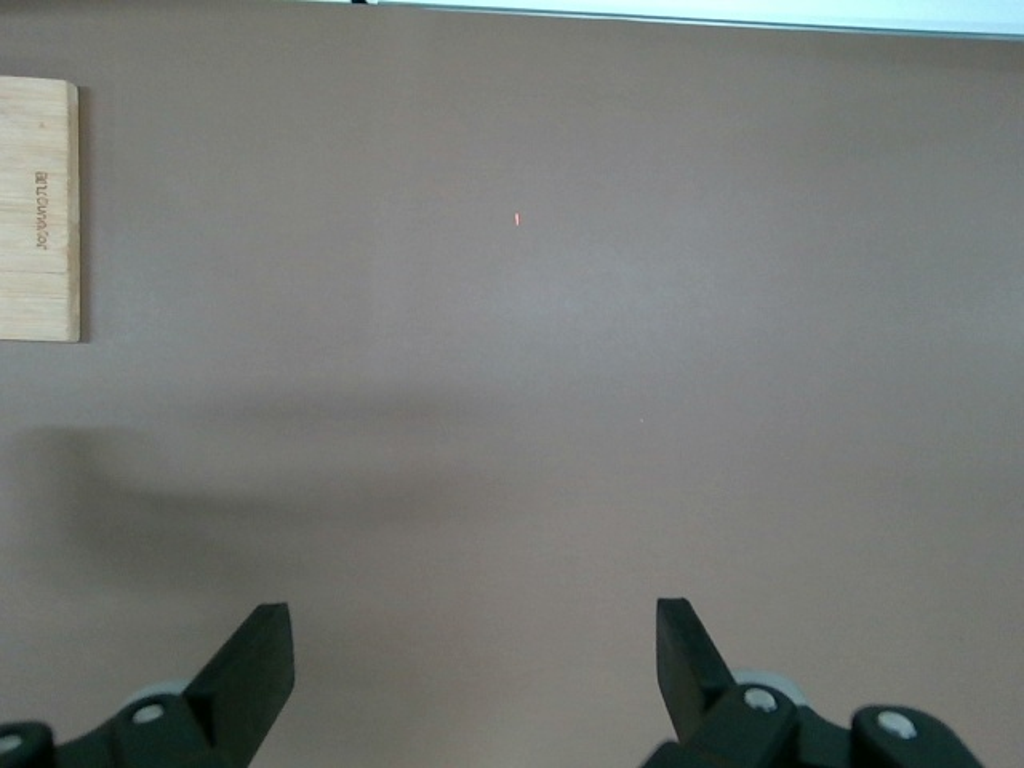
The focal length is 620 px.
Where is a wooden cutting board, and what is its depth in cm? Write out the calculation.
Pixel: (37, 108)
Edge pixels: (40, 79), (40, 339)
Size in pixels = 339 - 79 = 260 px
Real size ~ 23.3 cm
Distance from the camera = focal length * real size / size in pixels = 620 * 23.3 / 260 = 55.6 cm
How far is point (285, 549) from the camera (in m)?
0.61
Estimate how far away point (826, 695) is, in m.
0.64
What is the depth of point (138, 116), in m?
0.57
